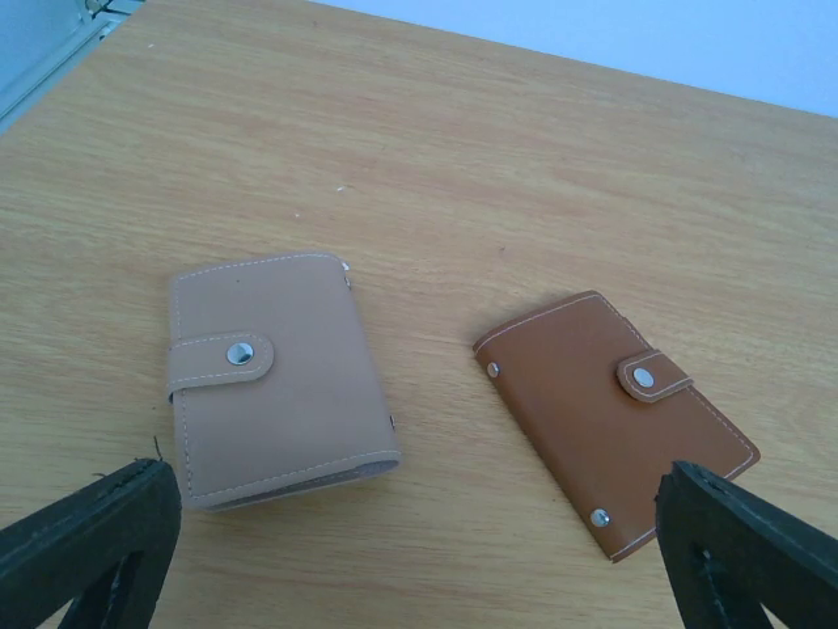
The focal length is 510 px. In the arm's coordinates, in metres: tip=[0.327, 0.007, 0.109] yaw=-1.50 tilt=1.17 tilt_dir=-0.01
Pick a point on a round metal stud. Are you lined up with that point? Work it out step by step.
Round metal stud: at (240, 354)
Going straight down, the gripper lands at: (362, 603)
Gap right in the picture ≈ -0.057 m
Gap up in the picture ≈ 0.079 m
Picture right, in the arm's axes = (cos(yaw), sin(yaw)) = (cos(-1.50), sin(-1.50)) = (0.071, -0.997)
Picture up, in the arm's axes = (-sin(yaw), cos(yaw)) = (0.997, 0.071)
Move = gap right × picture right + gap up × picture up = -0.057 × (0.071, -0.997) + 0.079 × (0.997, 0.071) = (0.075, 0.062) m
Target = tip + move = (0.327, 0.007) + (0.075, 0.062) = (0.402, 0.069) m
Distance to move = √(0.075² + 0.062²) = 0.097 m
Lined up (within 0.02 m)? 0.097 ≥ 0.02, so no
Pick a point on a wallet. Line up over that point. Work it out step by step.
Wallet: at (606, 409)
Going straight down, the gripper lands at: (362, 603)
Gap right in the picture ≈ 0.097 m
Gap up in the picture ≈ 0.074 m
Picture right, in the arm's axes = (cos(yaw), sin(yaw)) = (cos(-1.50), sin(-1.50)) = (0.071, -0.997)
Picture up, in the arm's axes = (-sin(yaw), cos(yaw)) = (0.997, 0.071)
Move = gap right × picture right + gap up × picture up = 0.097 × (0.071, -0.997) + 0.074 × (0.997, 0.071) = (0.081, -0.091) m
Target = tip + move = (0.327, 0.007) + (0.081, -0.091) = (0.408, -0.084) m
Distance to move = √(0.081² + (-0.091)²) = 0.122 m
Already lined up (within 0.02 m)? 0.122 ≥ 0.02, so no
